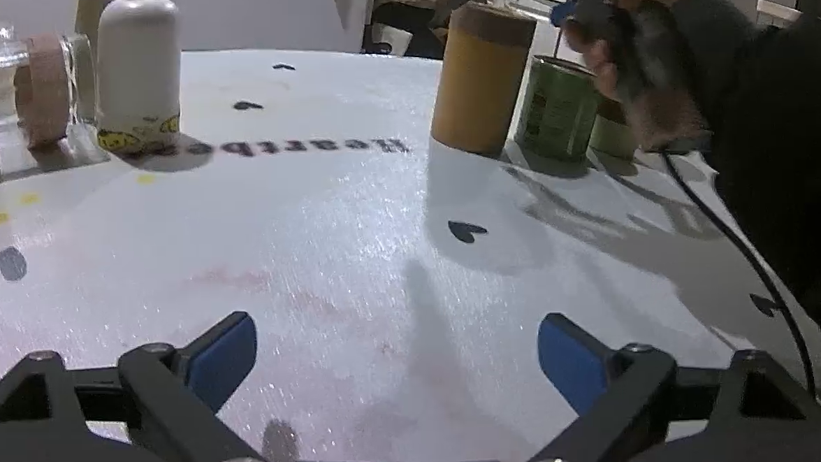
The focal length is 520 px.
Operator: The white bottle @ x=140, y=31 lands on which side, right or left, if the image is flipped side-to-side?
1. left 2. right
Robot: 2.
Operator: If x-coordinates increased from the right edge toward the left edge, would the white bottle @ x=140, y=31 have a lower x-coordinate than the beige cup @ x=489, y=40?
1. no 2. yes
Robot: 1.
